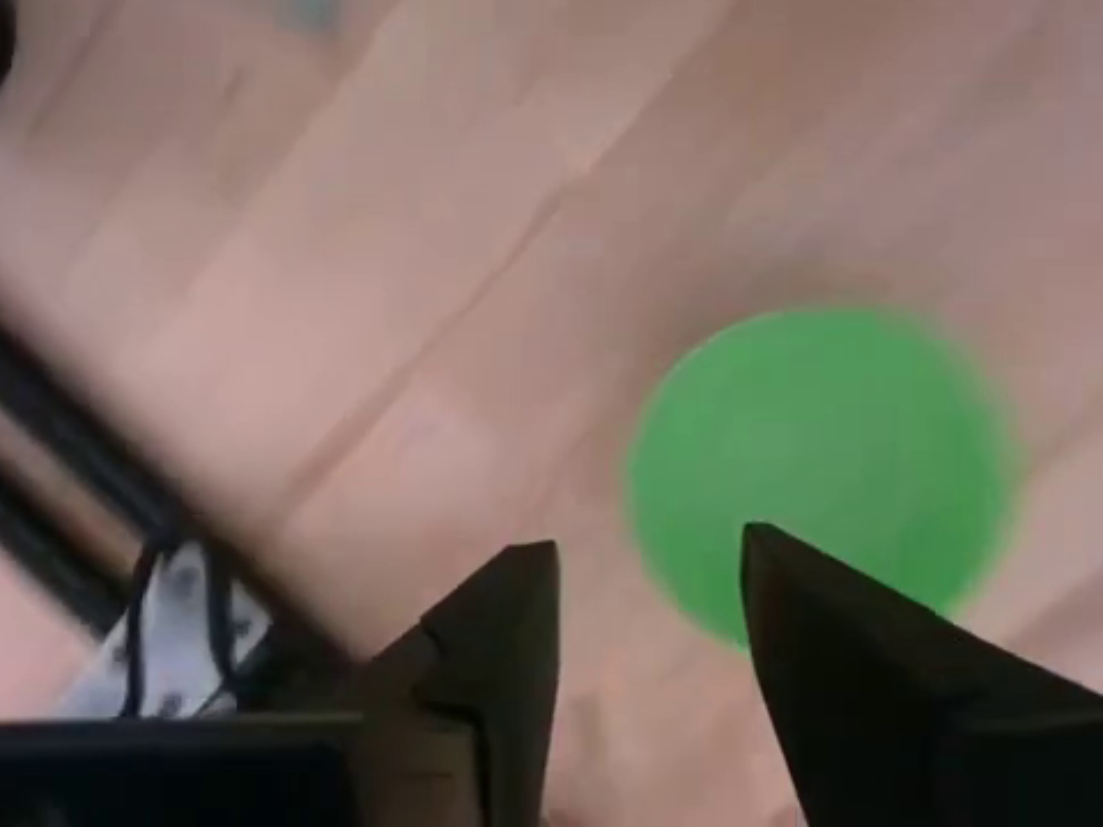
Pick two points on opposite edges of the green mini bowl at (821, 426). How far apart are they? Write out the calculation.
Physical size ≈ 14.0 cm
Edge pixels: (630, 500), (1005, 441)
Size in pixels = √((1005 - 630)² + (500 - 441)²) = 380 px
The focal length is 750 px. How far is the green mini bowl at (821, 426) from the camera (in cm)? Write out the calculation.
Distance = focal length · physical size / size in pixels = 750 · 14.0 / 380 = 27.6 cm
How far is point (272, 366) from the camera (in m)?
0.309
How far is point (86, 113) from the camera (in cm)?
29.7
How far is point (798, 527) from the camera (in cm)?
28.5
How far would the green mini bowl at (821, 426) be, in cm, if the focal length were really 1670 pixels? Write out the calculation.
Distance = focal length · physical size / size in pixels = 1670 · 14.0 / 380 = 61.5 cm
